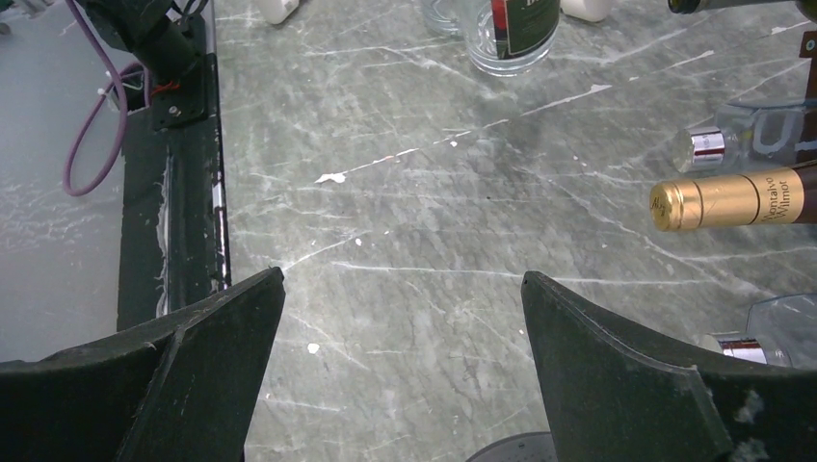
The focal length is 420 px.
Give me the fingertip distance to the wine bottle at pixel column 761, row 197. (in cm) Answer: 19.4cm
